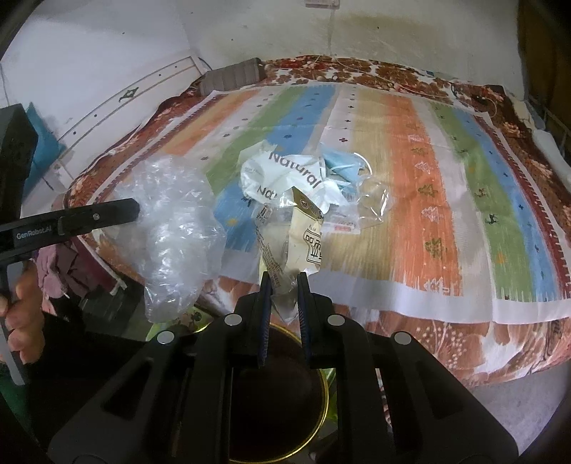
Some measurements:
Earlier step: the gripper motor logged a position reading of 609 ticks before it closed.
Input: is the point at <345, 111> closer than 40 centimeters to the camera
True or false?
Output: False
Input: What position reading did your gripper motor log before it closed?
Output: It logged a reading of 609 ticks.
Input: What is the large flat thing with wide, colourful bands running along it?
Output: It is a striped cloth spread over a surface, like a bed sheet.
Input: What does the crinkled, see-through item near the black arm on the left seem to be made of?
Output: Clear thin plastic
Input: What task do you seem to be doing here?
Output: Picking up wrappers and plastic litter
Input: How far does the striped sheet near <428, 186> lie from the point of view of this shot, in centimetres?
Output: 35 centimeters
